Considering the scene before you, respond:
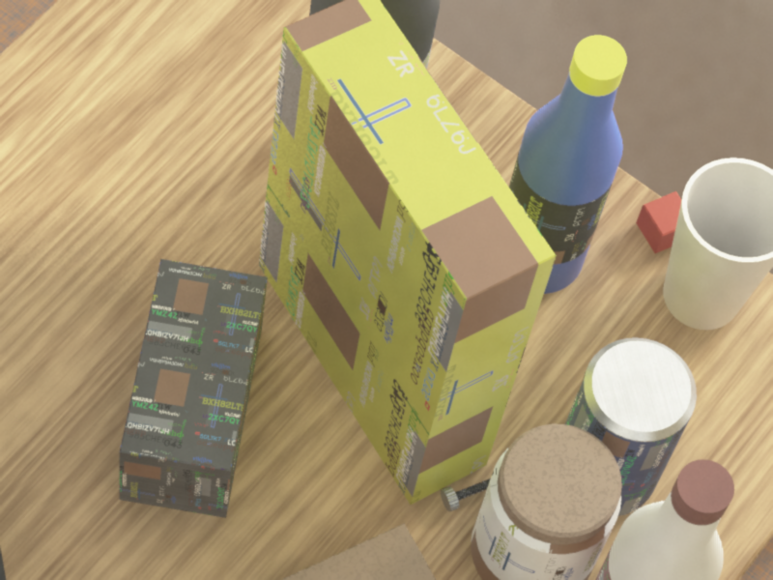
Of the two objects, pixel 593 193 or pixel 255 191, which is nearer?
pixel 593 193

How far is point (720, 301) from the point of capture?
59.00 inches

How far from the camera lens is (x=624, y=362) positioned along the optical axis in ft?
4.560

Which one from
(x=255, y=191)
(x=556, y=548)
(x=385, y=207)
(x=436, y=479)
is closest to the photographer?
(x=385, y=207)

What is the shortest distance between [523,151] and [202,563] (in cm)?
31.3

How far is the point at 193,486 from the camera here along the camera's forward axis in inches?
55.75

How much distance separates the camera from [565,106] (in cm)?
138.7

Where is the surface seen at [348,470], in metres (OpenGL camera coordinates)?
(-0.023, -0.111, -1.474)

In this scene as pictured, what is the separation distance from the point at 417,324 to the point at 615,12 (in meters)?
0.803

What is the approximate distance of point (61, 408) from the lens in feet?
4.840

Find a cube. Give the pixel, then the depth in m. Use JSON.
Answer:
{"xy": [660, 221], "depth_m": 1.549}

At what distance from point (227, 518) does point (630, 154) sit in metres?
0.847

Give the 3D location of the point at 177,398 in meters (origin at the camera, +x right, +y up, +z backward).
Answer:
(-0.123, -0.064, -1.406)

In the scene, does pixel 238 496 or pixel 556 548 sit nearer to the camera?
pixel 556 548

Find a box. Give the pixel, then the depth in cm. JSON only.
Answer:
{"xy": [191, 389], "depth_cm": 140.9}

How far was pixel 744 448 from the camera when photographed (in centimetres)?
150.8

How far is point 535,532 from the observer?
134.8cm

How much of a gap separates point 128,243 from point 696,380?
0.372m

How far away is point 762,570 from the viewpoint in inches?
92.31
